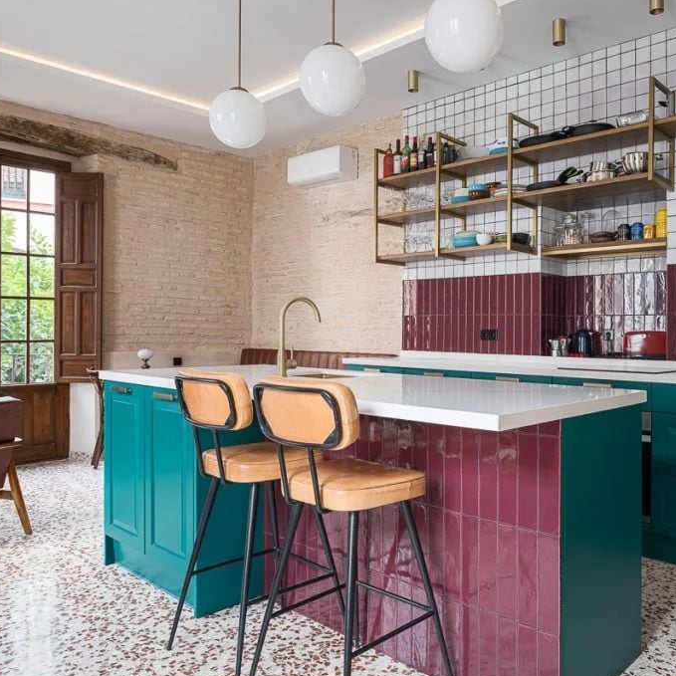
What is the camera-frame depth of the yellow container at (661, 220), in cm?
401.2
